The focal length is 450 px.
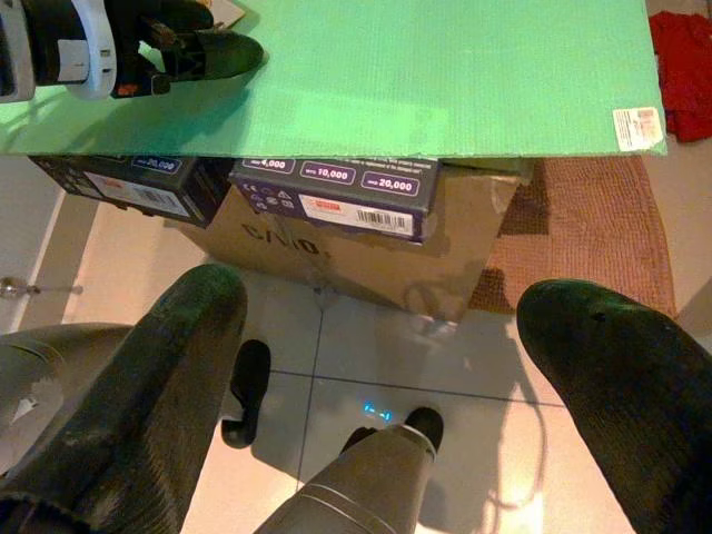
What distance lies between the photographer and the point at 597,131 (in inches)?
10.14

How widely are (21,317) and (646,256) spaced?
1095 millimetres

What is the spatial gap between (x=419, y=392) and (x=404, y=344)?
80 mm

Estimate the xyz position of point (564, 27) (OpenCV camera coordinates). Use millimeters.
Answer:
(134, -152, 286)

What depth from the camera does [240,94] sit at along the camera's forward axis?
304 mm

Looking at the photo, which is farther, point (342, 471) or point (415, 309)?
point (415, 309)

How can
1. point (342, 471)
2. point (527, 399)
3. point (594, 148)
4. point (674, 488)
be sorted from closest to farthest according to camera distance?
point (674, 488) → point (594, 148) → point (342, 471) → point (527, 399)

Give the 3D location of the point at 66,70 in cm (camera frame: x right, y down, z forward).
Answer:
(-14.7, -10.0, 23.1)

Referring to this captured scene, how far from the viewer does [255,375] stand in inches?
29.98

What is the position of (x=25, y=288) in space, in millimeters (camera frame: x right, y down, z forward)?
(-601, 42, 829)

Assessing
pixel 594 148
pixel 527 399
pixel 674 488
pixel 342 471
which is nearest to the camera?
pixel 674 488

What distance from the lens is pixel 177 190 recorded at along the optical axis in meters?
0.292

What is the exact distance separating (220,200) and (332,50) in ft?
0.430

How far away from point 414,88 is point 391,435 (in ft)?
0.916

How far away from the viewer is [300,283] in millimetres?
819

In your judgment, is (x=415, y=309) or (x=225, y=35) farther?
(x=415, y=309)

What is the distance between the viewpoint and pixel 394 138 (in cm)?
27.6

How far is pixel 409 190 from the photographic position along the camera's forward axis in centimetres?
26.8

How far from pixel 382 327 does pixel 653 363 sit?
70.9 cm

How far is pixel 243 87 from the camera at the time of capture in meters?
0.305

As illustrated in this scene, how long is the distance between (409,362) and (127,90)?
1.939 feet

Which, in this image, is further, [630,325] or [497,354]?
[497,354]

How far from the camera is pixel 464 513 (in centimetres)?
65.6
